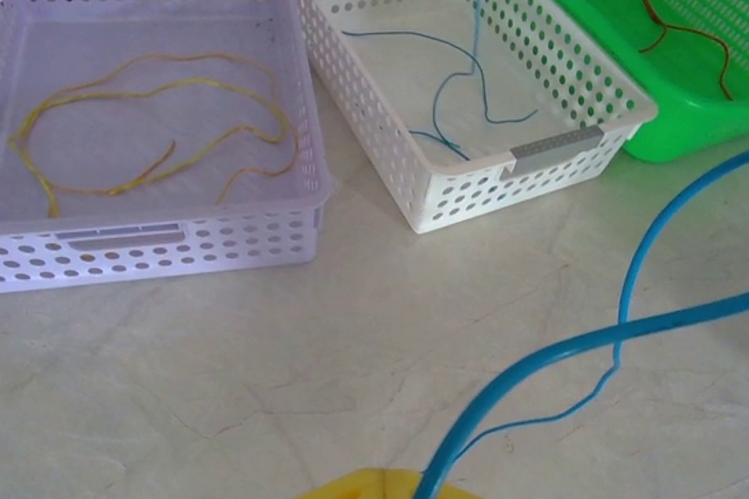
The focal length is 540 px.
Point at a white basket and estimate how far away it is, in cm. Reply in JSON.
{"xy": [540, 59], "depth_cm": 51.1}
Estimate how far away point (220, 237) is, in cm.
34.9
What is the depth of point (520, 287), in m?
0.416
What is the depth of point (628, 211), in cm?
47.0
